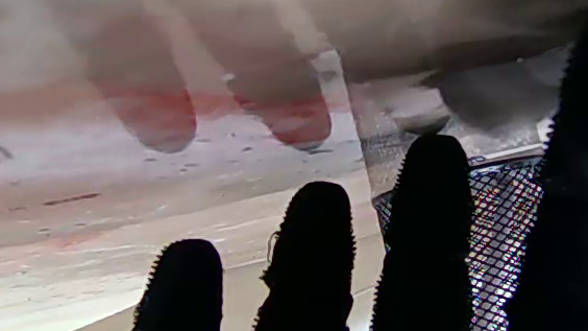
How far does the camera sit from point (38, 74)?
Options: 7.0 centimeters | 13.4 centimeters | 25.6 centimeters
7.0 centimeters
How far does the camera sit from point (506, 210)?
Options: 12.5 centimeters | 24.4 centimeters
24.4 centimeters
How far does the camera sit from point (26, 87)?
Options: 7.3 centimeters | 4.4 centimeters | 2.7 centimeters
7.3 centimeters
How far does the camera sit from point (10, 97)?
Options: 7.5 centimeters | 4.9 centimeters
7.5 centimeters
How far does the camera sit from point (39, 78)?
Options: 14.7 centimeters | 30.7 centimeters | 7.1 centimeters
7.1 centimeters
